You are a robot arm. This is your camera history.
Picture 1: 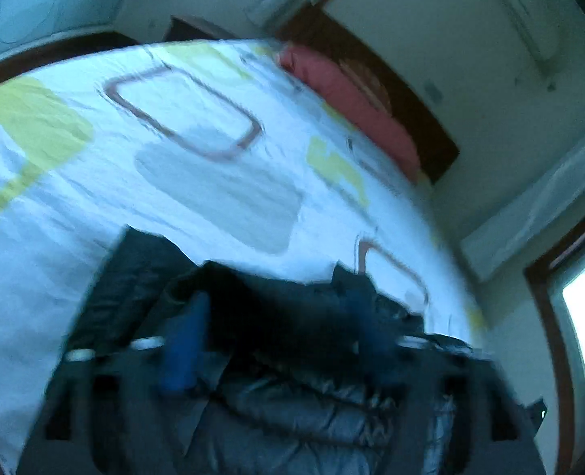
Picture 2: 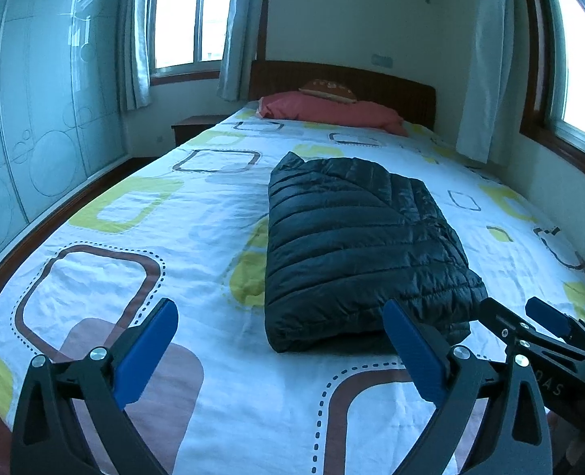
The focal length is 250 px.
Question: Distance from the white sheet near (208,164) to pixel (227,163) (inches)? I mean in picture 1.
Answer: 1.2 inches

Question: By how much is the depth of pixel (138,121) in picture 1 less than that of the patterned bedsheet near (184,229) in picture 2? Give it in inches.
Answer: 7.2 inches

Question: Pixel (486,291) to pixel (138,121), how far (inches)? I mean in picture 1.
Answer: 49.7 inches

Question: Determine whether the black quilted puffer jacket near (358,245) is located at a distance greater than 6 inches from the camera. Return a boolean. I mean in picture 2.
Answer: true

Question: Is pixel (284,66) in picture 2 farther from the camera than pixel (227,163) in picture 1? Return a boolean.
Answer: true

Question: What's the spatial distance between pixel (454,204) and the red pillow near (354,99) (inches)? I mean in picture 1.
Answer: 35.6 inches

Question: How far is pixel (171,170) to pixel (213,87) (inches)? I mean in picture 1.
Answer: 10.6 inches

